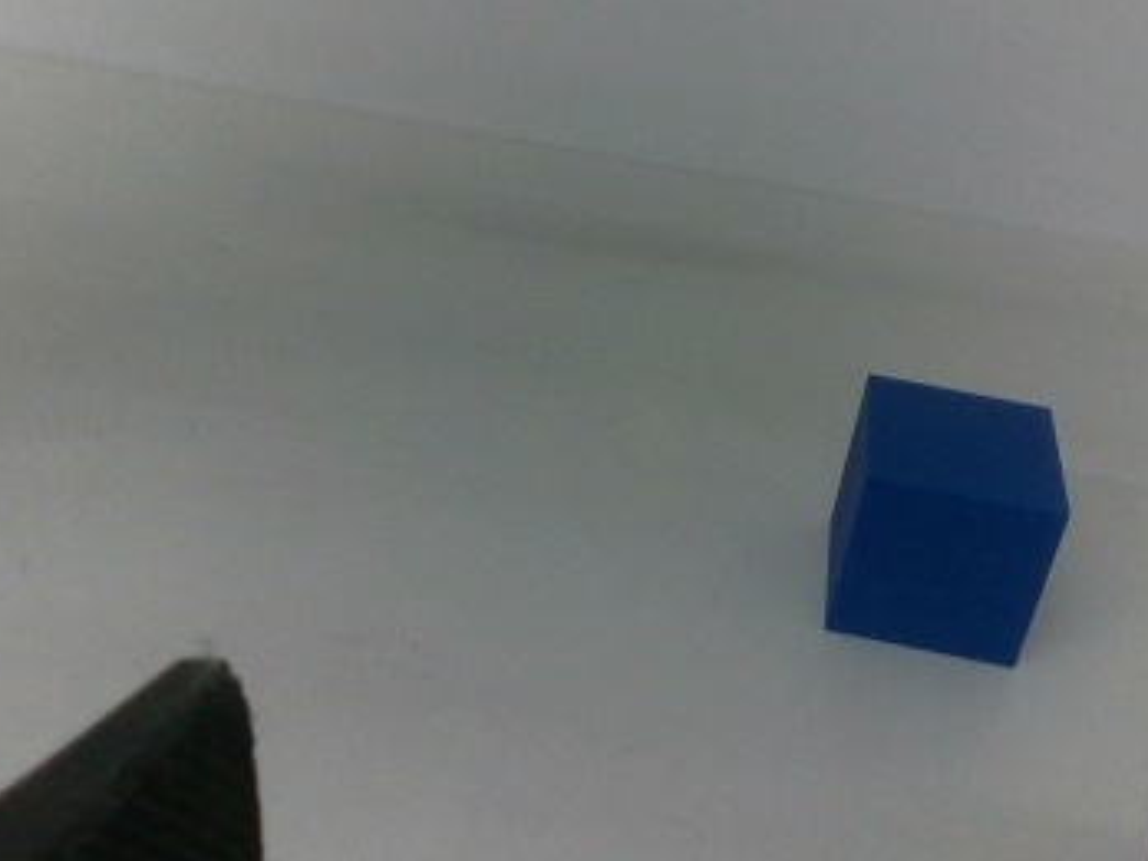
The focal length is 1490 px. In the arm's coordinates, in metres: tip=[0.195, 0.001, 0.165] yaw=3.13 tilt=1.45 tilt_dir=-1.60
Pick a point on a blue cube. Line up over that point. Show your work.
Blue cube: pixel (945, 516)
Spot straight below the gripper: below the image
Gap right in the image: about 0.082 m
Gap up in the image: about 0.215 m
Image right, in the arm's axes = (cos(yaw), sin(yaw)) = (cos(3.13), sin(3.13)) = (-1.000, 0.012)
Image up, in the arm's axes = (-sin(yaw), cos(yaw)) = (-0.012, -1.000)
Move = gap right * image right + gap up * image up = 0.082 * (-1.000, 0.012) + 0.215 * (-0.012, -1.000) = (-0.085, -0.214) m
New position = tip + move = (0.195, 0.001) + (-0.085, -0.214) = (0.110, -0.213) m
Length of the move = sqrt((-0.085)^2 + (-0.214)^2) = 0.230 m
Lined up already (within 0.02 m)? 0.230 >= 0.02, so no
